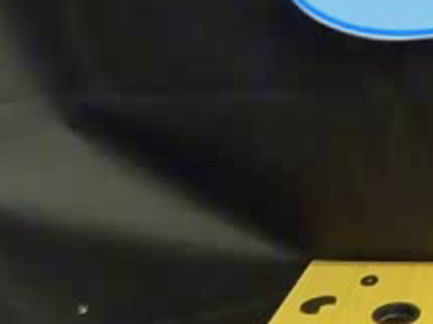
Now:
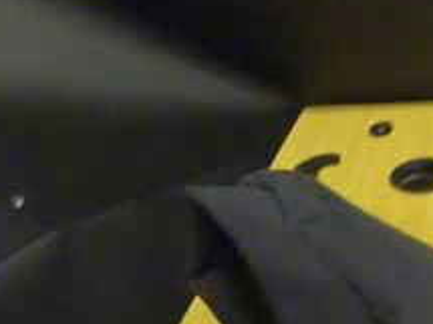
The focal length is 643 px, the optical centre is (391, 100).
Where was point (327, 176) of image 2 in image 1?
[325, 312]
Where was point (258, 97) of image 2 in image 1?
[278, 251]
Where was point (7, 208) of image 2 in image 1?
[74, 312]
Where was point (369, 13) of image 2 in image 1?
[363, 194]
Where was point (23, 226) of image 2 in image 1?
out of view
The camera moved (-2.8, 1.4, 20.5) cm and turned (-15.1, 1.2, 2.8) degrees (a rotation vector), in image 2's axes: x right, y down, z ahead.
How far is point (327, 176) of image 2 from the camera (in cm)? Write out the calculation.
Match in image 1: (325, 312)
Lens distortion: too large to triangulate
Estimated depth ≈ 54.6 cm
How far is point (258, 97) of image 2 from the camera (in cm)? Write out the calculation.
Match in image 1: (278, 251)
Lens distortion: too large to triangulate
Estimated depth ≈ 63.5 cm
